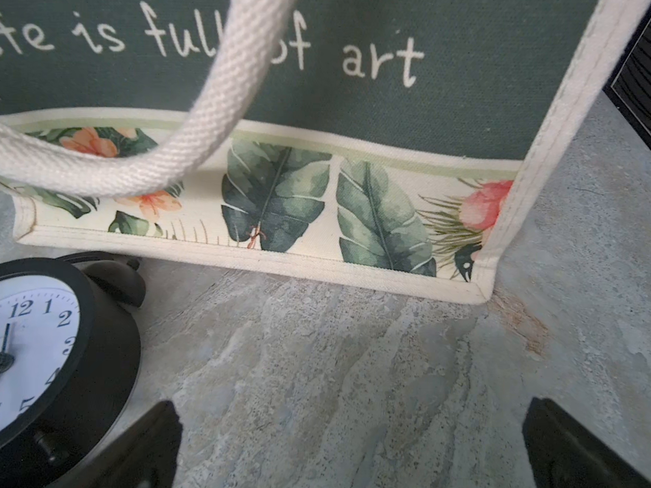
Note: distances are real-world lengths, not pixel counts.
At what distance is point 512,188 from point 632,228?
0.16 m

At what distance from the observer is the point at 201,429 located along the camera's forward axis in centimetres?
17.0

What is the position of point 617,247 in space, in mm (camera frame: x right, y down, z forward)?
(194, 2, 221)

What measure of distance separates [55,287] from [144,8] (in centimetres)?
12.6

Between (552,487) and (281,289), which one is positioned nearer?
(552,487)

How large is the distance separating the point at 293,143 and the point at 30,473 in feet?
0.52

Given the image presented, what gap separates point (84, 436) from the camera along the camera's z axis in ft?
0.53

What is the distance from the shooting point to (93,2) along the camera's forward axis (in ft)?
0.39

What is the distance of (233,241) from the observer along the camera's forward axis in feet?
0.69

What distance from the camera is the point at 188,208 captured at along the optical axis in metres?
0.20

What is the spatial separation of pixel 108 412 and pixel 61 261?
70mm

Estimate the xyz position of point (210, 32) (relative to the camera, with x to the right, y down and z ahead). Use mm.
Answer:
(-39, -68, 118)

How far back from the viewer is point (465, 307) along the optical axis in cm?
20.0

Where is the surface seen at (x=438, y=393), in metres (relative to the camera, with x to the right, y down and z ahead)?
(0.056, 0.068, 0.175)

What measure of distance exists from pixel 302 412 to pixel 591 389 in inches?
5.72

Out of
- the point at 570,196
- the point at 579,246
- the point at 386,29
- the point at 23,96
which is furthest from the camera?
the point at 570,196

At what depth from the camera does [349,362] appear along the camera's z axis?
0.605 feet

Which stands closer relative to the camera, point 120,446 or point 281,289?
point 120,446

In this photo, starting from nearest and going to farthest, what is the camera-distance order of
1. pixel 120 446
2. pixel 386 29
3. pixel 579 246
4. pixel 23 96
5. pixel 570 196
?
pixel 120 446
pixel 386 29
pixel 23 96
pixel 579 246
pixel 570 196

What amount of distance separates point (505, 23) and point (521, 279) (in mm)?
154

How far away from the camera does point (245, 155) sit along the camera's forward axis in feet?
0.52

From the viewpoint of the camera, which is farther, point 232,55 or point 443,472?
point 443,472

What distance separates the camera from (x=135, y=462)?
8.5 cm
